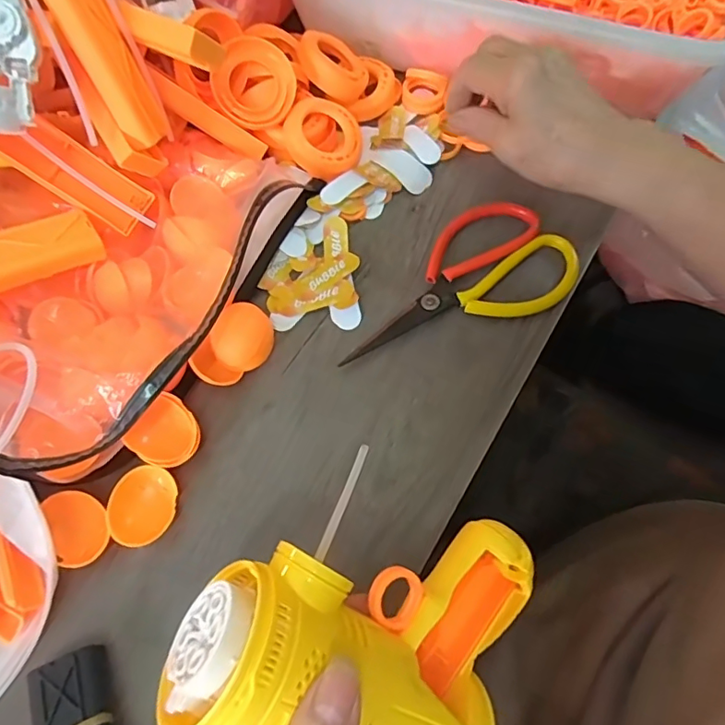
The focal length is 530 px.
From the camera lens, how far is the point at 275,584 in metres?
0.183

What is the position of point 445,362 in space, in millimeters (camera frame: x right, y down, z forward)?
(53, 0, 338)

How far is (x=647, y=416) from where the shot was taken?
605mm

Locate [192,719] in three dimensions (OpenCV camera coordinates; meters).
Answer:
(-0.055, 0.115, 0.171)

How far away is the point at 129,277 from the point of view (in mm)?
318

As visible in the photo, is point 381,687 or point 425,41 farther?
point 425,41

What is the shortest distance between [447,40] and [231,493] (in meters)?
0.360

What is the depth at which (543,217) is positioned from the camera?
14.93 inches

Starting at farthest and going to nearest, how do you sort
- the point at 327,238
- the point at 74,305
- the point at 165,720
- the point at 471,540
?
1. the point at 327,238
2. the point at 74,305
3. the point at 471,540
4. the point at 165,720

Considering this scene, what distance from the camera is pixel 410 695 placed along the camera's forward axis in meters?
0.195

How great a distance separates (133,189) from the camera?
0.339 metres

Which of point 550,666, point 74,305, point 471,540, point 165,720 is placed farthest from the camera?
point 74,305

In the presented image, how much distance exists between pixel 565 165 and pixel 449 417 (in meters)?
0.160

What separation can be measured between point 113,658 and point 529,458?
1.077ft

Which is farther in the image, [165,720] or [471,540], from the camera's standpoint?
[471,540]

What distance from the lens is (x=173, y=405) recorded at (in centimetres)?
30.5

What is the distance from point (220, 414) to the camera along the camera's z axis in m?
0.323

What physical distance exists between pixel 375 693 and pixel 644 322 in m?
0.553

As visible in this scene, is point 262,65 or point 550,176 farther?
point 262,65

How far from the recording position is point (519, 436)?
46.0cm

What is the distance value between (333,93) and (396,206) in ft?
0.319

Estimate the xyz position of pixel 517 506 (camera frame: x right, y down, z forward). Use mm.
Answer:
(122, 114, 417)

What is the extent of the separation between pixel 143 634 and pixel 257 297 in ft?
0.677
